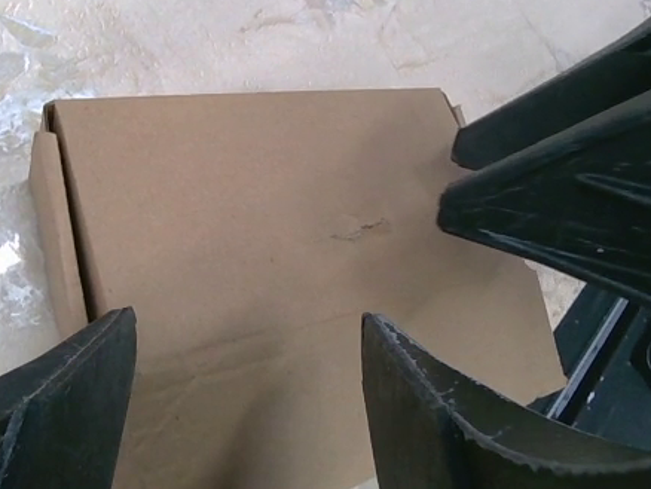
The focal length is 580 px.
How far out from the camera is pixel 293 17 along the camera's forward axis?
0.976 feet

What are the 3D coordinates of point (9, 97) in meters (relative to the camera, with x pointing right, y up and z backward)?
(-0.123, 0.057, -0.214)

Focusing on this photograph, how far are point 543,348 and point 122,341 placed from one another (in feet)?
0.572

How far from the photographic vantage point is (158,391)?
155mm

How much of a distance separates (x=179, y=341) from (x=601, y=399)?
0.286 metres

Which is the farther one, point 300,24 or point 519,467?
point 300,24

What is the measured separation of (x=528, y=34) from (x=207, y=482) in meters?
0.366

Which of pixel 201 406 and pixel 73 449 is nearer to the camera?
pixel 73 449

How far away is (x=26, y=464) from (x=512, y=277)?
0.202 metres

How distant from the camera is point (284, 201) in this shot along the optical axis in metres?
0.197

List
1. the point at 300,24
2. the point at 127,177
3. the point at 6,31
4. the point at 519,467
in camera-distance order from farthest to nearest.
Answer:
1. the point at 300,24
2. the point at 6,31
3. the point at 127,177
4. the point at 519,467

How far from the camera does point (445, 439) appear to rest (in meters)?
0.079

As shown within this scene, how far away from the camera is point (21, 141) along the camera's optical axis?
21.3 cm

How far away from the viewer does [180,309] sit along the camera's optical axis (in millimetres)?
166

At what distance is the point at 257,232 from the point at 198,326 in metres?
0.038

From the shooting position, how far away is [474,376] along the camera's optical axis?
217 mm

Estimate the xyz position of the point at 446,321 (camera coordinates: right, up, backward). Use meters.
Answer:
(0.044, -0.028, -0.217)

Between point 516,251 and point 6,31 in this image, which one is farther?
point 6,31

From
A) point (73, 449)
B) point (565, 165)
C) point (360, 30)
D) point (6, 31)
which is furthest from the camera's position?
point (360, 30)

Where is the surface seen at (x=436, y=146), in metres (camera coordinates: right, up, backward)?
(0.046, 0.042, -0.248)

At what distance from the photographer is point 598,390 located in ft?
1.164

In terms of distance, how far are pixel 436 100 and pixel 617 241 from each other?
0.129 m

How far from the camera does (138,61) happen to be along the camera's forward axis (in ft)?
0.808
